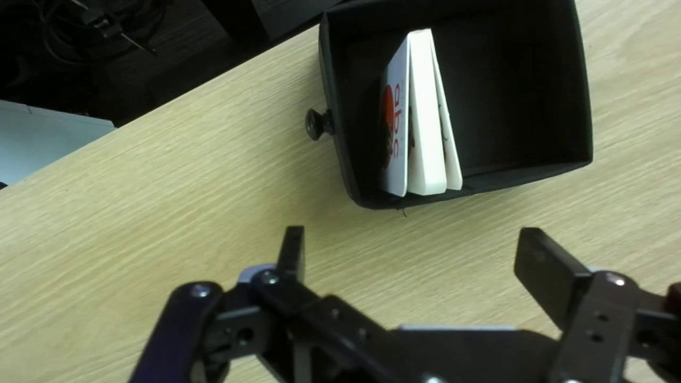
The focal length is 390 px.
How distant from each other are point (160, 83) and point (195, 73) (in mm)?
99

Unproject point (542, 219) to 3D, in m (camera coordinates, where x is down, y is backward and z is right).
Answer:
(0.022, -0.325, 0.169)

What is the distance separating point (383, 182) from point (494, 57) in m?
0.137

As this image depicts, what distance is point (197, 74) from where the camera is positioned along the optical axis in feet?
3.438

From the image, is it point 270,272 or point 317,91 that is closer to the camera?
point 270,272

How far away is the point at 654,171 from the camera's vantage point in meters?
0.322

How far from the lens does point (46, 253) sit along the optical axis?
1.071 ft

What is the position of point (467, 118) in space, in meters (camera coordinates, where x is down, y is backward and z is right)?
(-0.060, -0.314, 0.102)

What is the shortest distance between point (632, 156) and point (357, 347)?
34.3cm

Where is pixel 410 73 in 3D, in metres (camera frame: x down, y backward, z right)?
(-0.068, -0.221, 0.040)

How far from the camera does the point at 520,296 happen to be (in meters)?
0.330

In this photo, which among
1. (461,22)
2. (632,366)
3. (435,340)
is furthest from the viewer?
(632,366)

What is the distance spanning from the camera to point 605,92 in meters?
0.317

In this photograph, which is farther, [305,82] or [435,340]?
[305,82]

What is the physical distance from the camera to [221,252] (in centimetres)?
32.7

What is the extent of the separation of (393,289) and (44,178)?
0.304 metres

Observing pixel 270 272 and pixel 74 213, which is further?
pixel 74 213

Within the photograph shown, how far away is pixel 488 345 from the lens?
91 mm

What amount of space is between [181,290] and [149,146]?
250mm

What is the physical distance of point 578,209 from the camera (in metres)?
0.325

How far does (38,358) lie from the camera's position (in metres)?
0.334

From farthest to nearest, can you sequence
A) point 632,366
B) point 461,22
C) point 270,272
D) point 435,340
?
point 632,366
point 461,22
point 270,272
point 435,340

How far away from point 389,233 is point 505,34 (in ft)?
0.600
